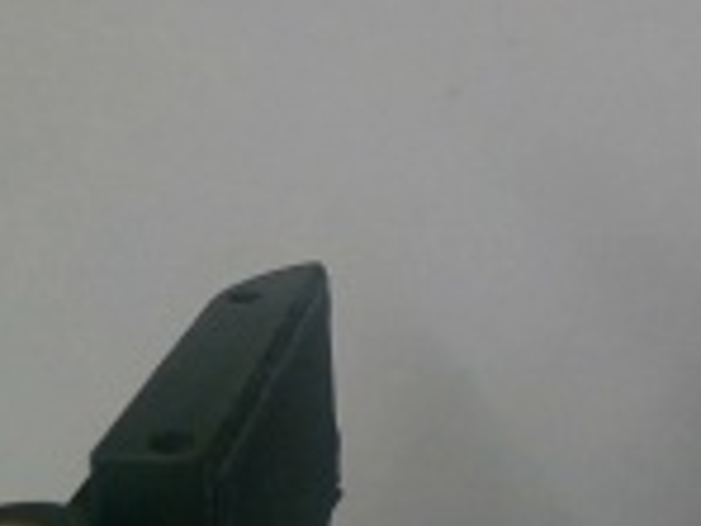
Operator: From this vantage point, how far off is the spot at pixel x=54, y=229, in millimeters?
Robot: 160 millimeters
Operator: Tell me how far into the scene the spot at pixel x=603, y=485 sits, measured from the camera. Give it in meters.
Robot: 0.117 meters
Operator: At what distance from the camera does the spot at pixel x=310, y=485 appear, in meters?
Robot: 0.088 meters
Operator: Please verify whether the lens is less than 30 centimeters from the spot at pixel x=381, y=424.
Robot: Yep
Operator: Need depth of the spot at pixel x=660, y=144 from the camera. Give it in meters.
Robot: 0.142 meters
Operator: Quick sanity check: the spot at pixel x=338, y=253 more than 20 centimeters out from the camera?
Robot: Nope
